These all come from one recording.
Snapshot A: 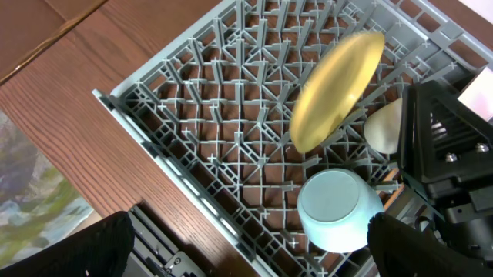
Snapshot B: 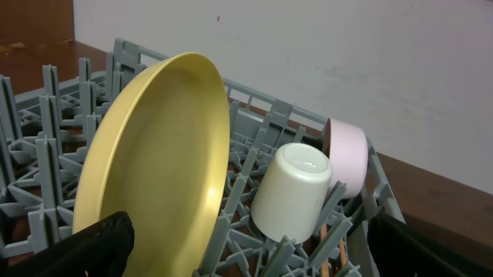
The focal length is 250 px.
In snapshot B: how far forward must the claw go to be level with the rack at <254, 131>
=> 336 mm
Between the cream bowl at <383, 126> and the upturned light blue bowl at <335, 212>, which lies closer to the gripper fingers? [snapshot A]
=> The upturned light blue bowl
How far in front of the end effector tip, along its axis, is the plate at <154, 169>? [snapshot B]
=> 86 mm
